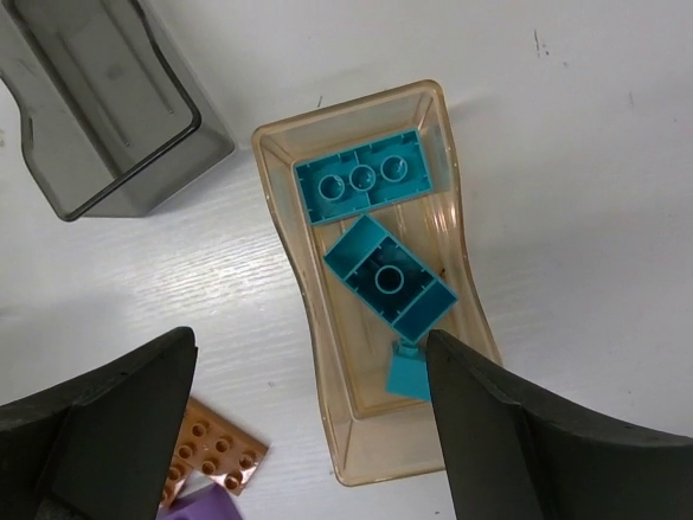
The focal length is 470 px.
Operator: After an up-down flip of the picture, where would the orange-brown lego located at <212, 447> sit relative to the teal hollow-side-up brick located at <409, 296>: left or right?
Robot: Left
Operator: To move the orange-brown lego located at <212, 447> closer to the middle of the picture, which way would it have to go, right or left?
Robot: Right
Operator: If the image is covered over from the bottom upward, is the teal hollow-side-up brick located at <409, 296> hidden before the orange-brown lego located at <212, 447>?
Robot: No
Operator: After a quarter turn clockwise of the image, which of the orange-brown lego located at <212, 447> or the teal hollow-side-up brick located at <409, 296> lies closer to the right edge?
Robot: The teal hollow-side-up brick
